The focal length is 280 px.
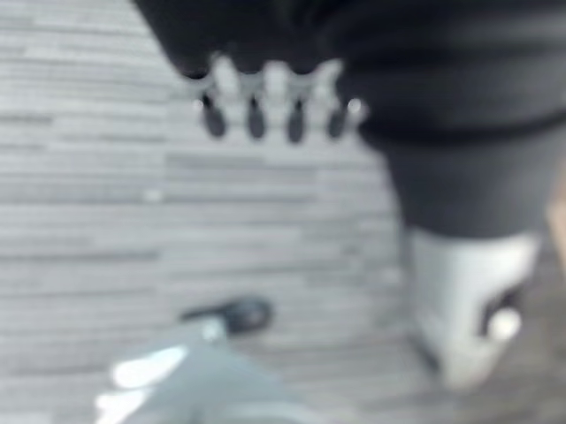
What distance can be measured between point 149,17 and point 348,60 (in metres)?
0.07

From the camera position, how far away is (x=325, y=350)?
571 mm

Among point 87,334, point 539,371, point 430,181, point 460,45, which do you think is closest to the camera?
point 460,45

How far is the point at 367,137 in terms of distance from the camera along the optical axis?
121mm

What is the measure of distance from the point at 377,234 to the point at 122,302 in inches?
19.13

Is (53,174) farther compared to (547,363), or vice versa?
(547,363)

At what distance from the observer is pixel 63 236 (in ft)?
1.56

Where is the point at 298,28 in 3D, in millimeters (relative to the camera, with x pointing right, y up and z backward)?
(3, 57, -79)

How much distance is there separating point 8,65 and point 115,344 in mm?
598

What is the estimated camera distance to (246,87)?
0.12 metres

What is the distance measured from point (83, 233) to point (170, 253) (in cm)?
15.1

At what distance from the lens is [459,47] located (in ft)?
0.26

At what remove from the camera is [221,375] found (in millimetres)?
208

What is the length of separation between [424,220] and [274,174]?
469mm

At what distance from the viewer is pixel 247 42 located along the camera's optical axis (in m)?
0.09

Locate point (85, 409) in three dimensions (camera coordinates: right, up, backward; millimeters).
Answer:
(-344, -307, -465)

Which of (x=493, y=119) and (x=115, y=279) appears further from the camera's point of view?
(x=115, y=279)

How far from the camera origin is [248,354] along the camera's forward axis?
528 mm

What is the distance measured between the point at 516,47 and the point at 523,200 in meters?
0.06

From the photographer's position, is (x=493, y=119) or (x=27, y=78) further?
(x=27, y=78)

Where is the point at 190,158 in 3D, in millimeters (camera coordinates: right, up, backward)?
(-200, 141, -562)

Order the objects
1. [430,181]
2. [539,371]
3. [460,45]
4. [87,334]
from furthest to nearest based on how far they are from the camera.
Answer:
[539,371]
[87,334]
[430,181]
[460,45]

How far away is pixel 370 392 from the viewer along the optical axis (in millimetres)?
618
